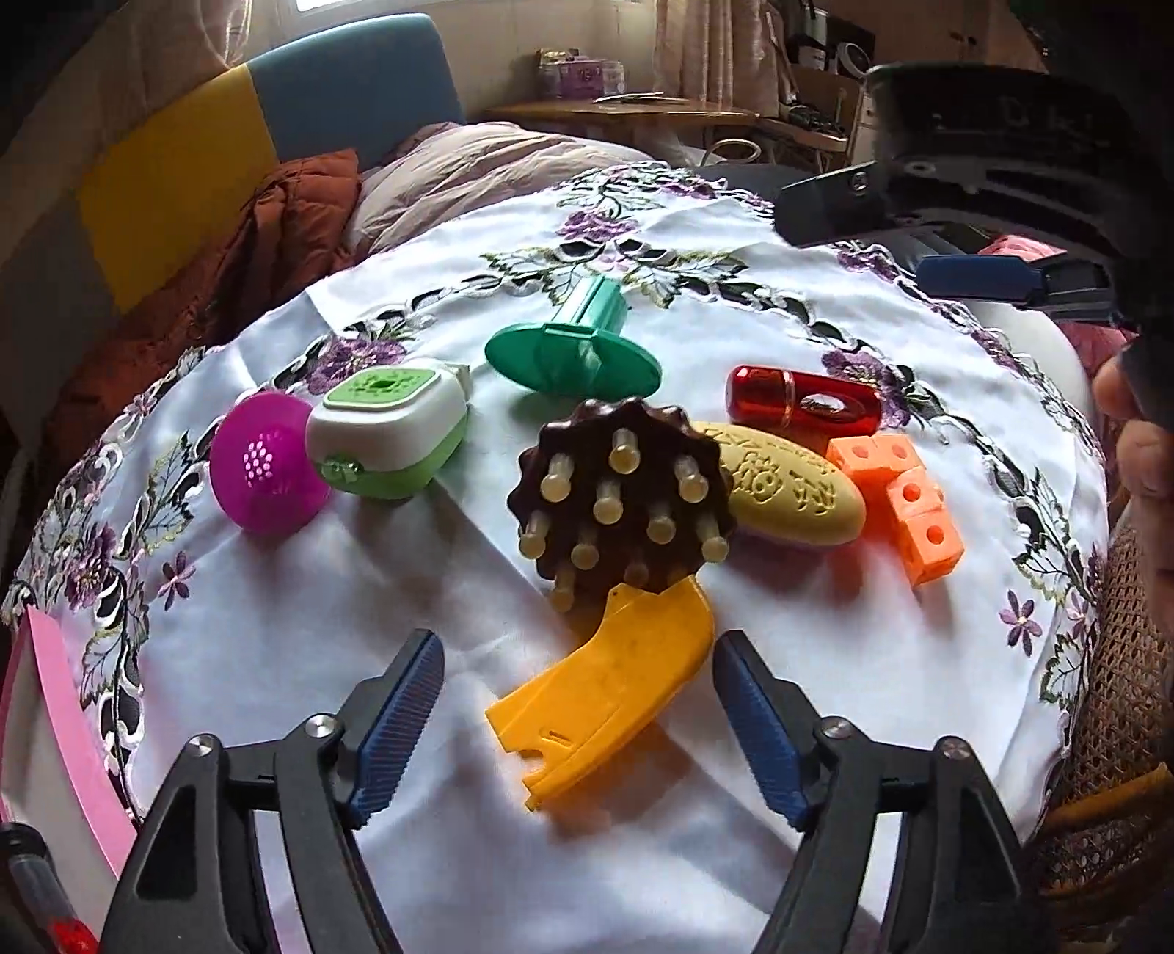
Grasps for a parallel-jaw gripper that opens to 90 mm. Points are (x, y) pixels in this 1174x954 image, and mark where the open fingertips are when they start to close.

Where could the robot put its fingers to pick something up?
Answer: [[470, 584], [766, 578]]

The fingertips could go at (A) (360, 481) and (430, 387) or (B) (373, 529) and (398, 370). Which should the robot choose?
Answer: B

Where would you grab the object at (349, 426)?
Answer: [[318, 514], [478, 374]]

